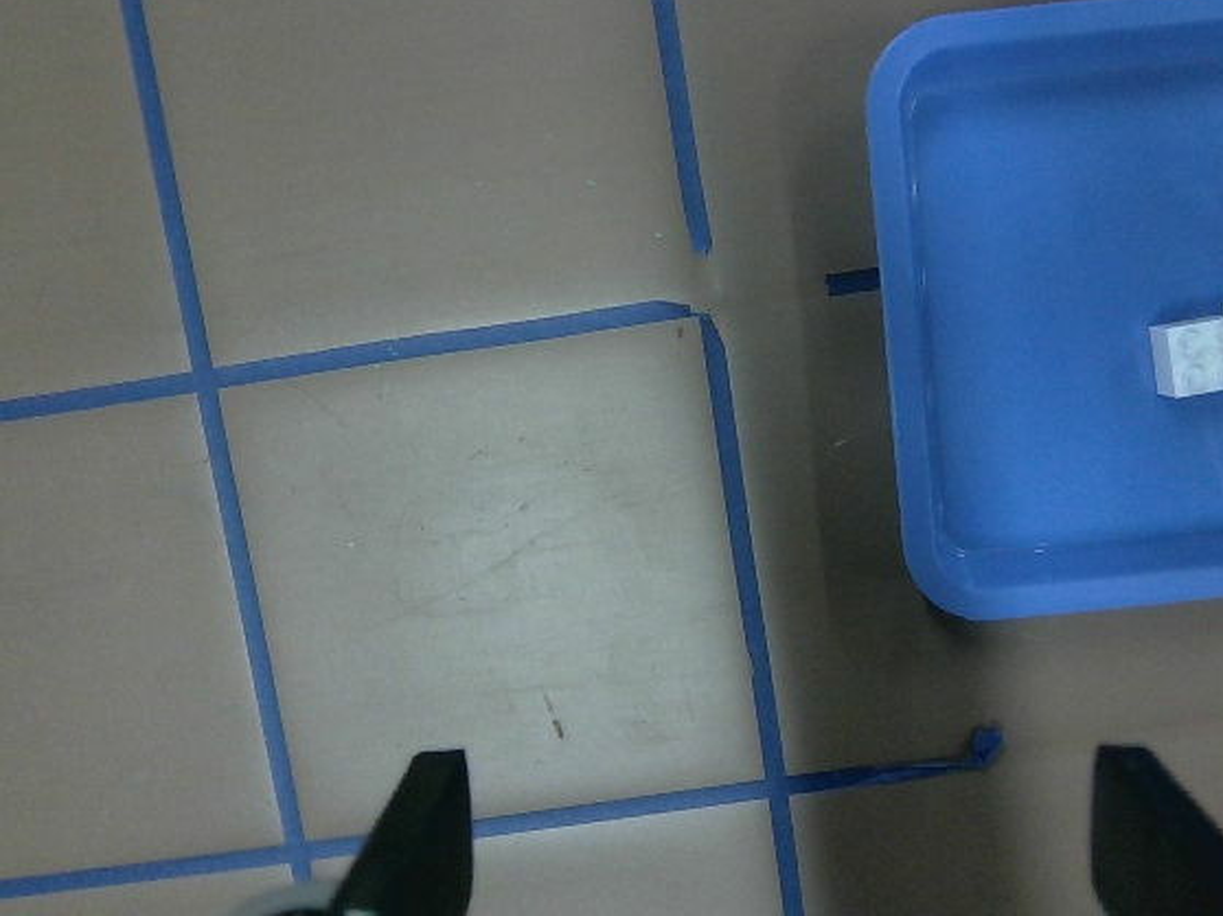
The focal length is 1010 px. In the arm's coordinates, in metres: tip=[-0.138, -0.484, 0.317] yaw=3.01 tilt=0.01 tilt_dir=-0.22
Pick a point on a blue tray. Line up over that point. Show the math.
Blue tray: at (1099, 169)
Spot straight below the gripper: (741, 443)
Error right in the image ≈ 0.167 m
Error up in the image ≈ 0.126 m
Image right, in the arm's axes = (cos(yaw), sin(yaw)) = (cos(3.01), sin(3.01)) = (-0.991, 0.131)
Image up, in the arm's axes = (-sin(yaw), cos(yaw)) = (-0.131, -0.991)
Move = error right · image right + error up · image up = 0.167 · (-0.991, 0.131) + 0.126 · (-0.131, -0.991) = (-0.182, -0.103) m
Goal = tip + move = (-0.138, -0.484) + (-0.182, -0.103) = (-0.320, -0.587) m
Length of the move = √((-0.182)² + (-0.103)²) = 0.209 m
Lined up already (within 0.02 m)? 0.209 ≥ 0.02, so no
